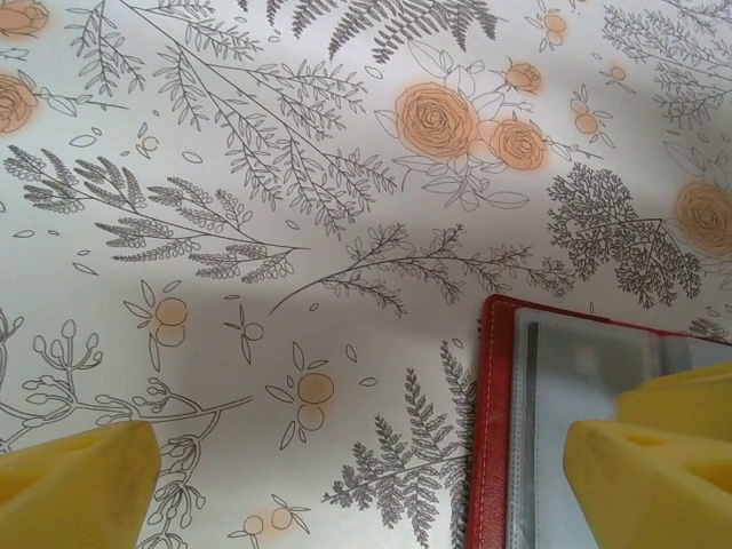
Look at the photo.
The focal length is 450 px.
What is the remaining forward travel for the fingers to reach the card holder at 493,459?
Something like 0.047 m.
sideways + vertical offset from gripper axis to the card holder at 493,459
Just 0.043 m to the right and 0.059 m down.
